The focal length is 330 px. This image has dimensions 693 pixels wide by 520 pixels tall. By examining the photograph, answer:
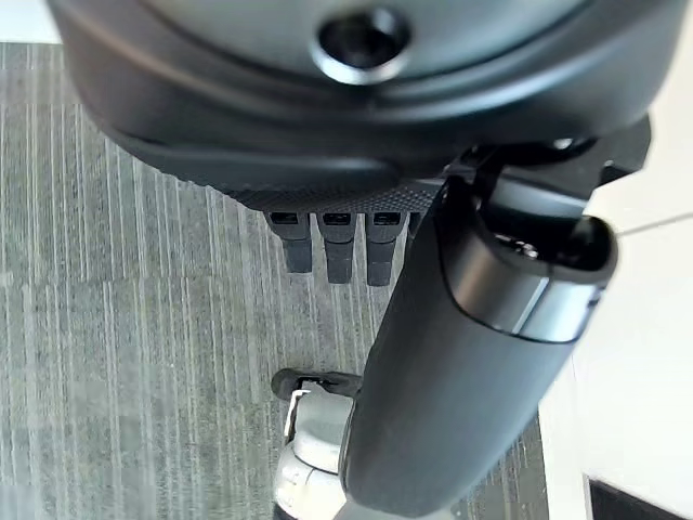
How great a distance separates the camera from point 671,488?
0.47 m

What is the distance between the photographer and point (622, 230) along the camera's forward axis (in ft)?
1.70

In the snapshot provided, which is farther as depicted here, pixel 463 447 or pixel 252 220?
pixel 252 220

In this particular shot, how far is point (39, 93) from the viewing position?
1.792 feet

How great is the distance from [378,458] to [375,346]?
0.096ft

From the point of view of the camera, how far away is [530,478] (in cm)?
71.7

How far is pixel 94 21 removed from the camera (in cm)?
4.1

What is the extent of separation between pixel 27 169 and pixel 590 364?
101.4 centimetres

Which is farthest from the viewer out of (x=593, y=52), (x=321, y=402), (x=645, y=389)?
(x=645, y=389)

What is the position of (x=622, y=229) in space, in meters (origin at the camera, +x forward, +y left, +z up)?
(0.518, -0.407, 0.073)

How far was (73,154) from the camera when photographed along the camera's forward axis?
55.1 centimetres

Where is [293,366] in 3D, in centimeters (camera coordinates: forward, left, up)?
(61.0, 12.9, -17.0)

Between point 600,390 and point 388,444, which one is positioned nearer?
point 388,444

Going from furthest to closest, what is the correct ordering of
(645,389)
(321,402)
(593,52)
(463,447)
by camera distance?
(645,389), (321,402), (463,447), (593,52)

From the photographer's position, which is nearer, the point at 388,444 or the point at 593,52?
the point at 593,52

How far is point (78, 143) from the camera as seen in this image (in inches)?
21.84

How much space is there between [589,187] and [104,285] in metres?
0.68

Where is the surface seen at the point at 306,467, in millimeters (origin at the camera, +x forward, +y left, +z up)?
(256, 44, -149)

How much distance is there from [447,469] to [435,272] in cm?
5.1

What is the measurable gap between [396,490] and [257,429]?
22.92 inches

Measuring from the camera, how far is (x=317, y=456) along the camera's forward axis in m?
0.25

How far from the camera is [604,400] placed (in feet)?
1.85
